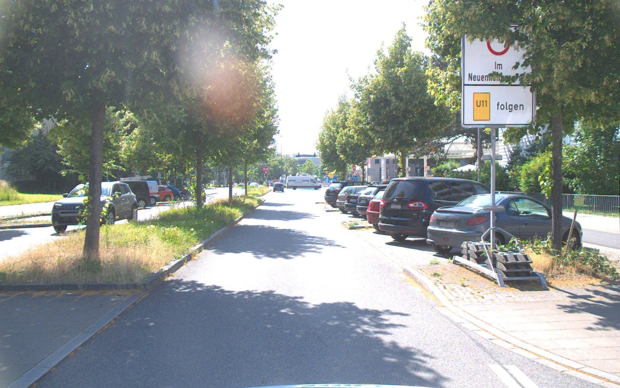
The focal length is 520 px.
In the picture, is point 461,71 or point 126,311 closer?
point 126,311

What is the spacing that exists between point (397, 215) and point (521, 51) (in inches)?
230

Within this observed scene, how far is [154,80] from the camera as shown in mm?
8314

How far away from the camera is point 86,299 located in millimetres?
6518

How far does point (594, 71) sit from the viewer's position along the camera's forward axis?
8241mm

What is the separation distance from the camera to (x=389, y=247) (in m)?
12.3

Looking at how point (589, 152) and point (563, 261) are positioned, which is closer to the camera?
point (563, 261)

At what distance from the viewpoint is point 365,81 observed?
20048 millimetres

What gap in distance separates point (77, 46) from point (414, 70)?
1334 centimetres

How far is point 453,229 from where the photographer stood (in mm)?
11008

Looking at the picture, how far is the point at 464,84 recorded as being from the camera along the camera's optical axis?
8547 millimetres

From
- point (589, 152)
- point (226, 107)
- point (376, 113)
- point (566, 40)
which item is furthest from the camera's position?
point (589, 152)

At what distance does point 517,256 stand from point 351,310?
3208mm

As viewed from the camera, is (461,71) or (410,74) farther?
(410,74)

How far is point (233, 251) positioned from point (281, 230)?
5222mm

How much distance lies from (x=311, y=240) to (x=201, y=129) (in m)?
7.06

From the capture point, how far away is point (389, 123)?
764 inches

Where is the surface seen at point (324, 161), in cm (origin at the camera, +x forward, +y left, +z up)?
(4275, -78, 228)

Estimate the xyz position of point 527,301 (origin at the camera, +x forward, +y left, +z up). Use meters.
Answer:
(6.61, -2.69, -1.34)

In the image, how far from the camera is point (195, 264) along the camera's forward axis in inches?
372

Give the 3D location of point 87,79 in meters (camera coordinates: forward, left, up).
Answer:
(7.80, 3.41, 1.59)

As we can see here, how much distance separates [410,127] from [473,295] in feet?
43.4

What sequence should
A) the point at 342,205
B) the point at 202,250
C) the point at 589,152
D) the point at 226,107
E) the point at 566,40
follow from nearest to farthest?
1. the point at 566,40
2. the point at 202,250
3. the point at 226,107
4. the point at 589,152
5. the point at 342,205
